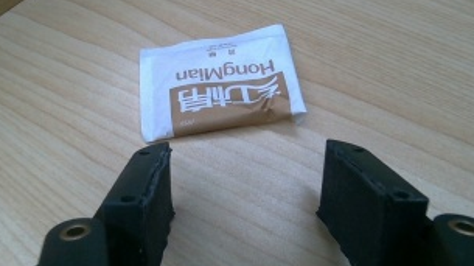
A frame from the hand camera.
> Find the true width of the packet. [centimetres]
Somewhere near 5.9 centimetres.
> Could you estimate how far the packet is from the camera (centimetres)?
12.8 centimetres from the camera.
